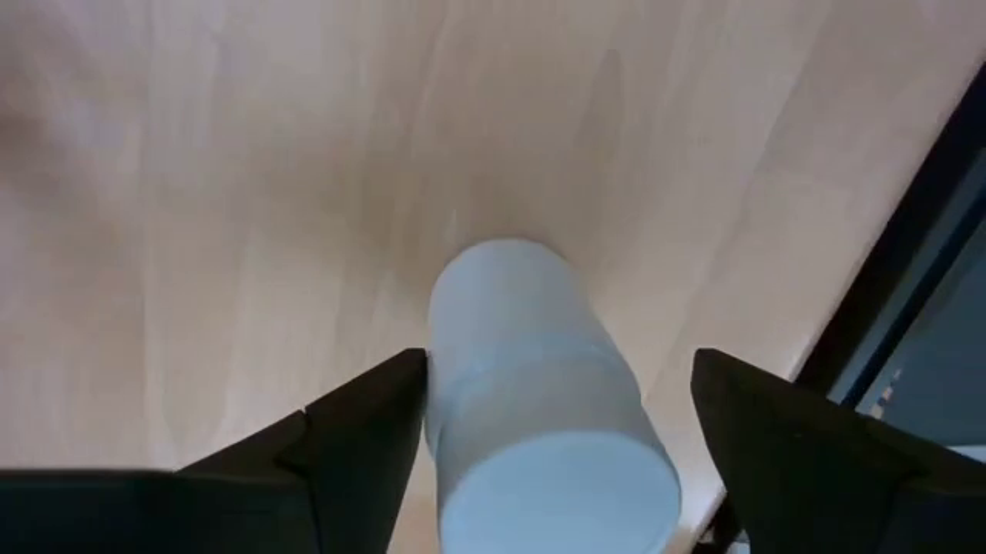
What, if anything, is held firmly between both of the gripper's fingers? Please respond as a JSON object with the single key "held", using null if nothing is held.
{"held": null}
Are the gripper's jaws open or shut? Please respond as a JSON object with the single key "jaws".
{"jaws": "open"}
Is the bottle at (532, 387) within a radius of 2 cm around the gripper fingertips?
No
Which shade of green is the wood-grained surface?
It is light beige, not green.
